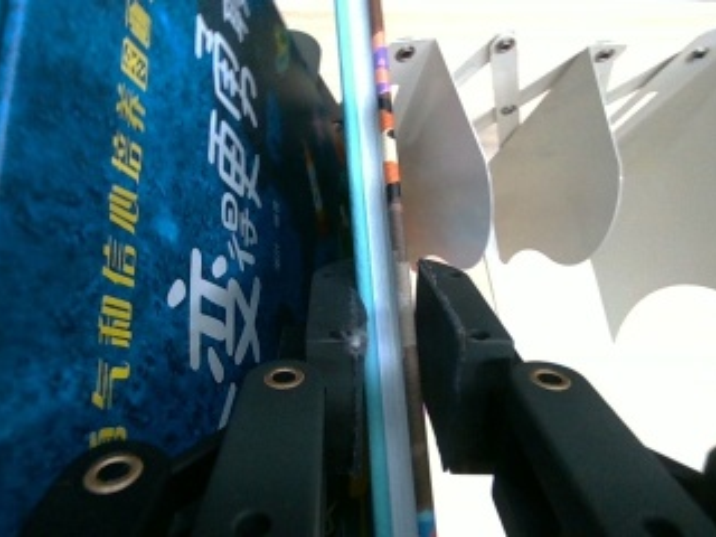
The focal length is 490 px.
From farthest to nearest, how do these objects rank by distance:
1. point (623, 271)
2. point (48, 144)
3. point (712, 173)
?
point (623, 271)
point (712, 173)
point (48, 144)

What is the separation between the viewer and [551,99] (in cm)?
27.5

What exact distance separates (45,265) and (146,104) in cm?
4.5

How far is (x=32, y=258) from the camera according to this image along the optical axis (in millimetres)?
73

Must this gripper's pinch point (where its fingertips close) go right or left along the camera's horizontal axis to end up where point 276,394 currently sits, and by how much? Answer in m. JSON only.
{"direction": "left", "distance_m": 0.018}

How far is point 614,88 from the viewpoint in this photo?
0.940 feet

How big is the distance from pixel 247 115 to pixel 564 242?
0.195 meters

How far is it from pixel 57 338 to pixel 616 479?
80 mm

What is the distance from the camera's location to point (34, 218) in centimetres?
7.4

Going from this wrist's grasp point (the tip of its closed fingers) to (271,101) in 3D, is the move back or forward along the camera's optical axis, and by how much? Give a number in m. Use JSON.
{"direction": "forward", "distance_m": 0.059}

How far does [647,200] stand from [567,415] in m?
0.314

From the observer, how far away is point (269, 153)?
16.7 centimetres

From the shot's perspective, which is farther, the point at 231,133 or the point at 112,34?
the point at 231,133

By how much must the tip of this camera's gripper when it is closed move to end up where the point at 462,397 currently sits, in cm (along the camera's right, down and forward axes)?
(1.0, 1.3, -3.6)

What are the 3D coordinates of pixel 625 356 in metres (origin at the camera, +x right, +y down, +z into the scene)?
(0.198, 0.065, 0.363)

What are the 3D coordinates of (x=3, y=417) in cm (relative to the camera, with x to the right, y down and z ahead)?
(-5.0, 2.1, 6.6)

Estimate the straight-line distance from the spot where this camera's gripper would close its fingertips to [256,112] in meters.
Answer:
0.084

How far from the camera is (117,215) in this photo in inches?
3.64

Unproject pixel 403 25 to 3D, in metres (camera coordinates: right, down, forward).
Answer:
(0.041, -0.218, 0.436)

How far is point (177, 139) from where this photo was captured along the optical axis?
114mm

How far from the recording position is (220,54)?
0.137m

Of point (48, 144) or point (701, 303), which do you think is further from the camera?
point (701, 303)

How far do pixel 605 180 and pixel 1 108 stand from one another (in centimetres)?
23.7

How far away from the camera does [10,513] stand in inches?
2.13

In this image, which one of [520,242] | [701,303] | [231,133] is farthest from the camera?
[701,303]

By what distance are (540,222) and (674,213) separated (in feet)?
0.284

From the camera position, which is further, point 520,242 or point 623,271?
point 623,271
